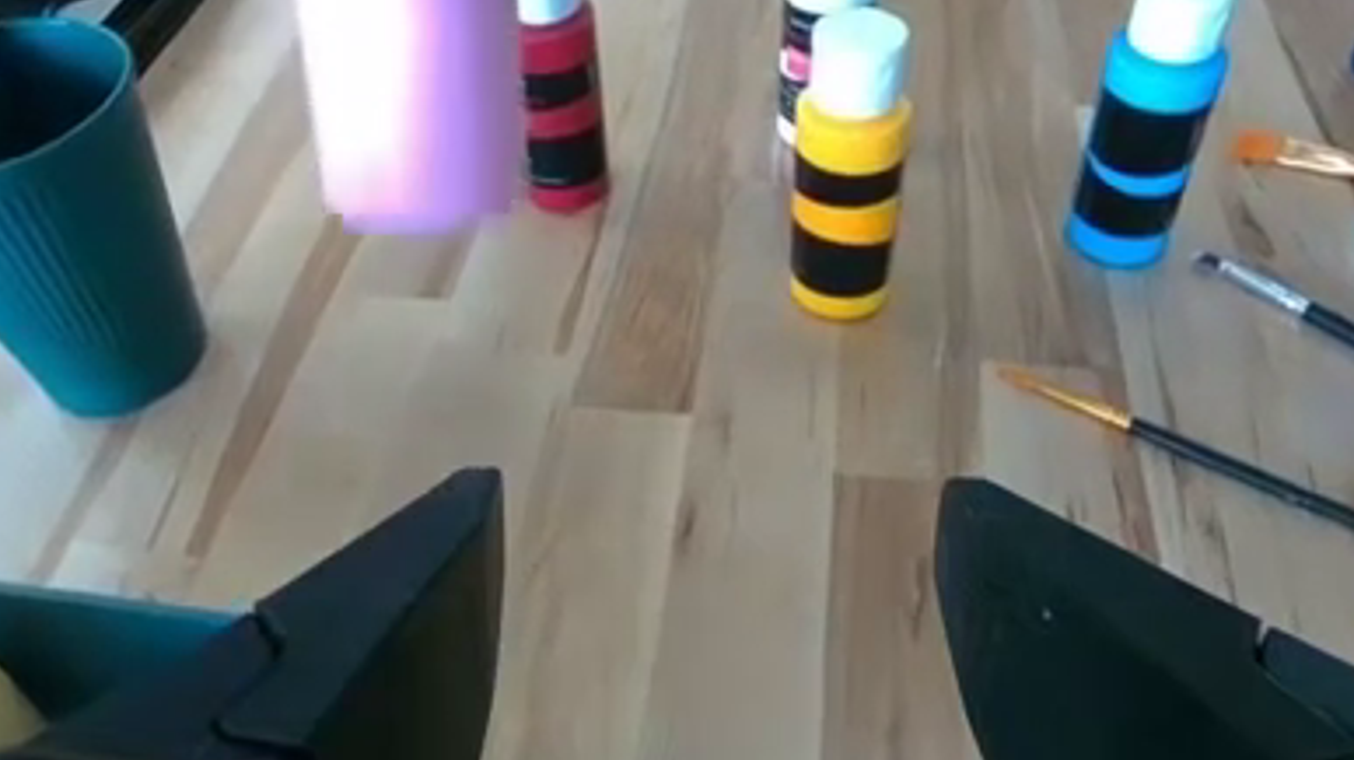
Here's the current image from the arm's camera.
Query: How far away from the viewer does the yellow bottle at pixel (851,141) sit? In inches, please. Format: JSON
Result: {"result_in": 12.9}
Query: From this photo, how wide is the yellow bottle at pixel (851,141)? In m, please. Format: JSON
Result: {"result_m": 0.031}
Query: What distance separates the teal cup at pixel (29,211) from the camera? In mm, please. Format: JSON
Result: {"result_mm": 301}
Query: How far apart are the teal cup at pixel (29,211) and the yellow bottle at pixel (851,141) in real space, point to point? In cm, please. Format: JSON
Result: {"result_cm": 22.7}
